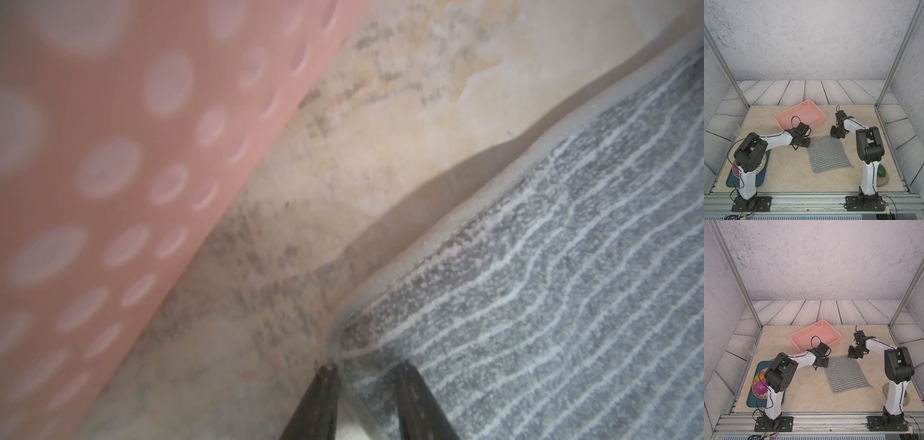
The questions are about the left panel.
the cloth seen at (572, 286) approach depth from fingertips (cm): 1.5
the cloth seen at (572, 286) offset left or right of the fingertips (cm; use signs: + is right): 8.6
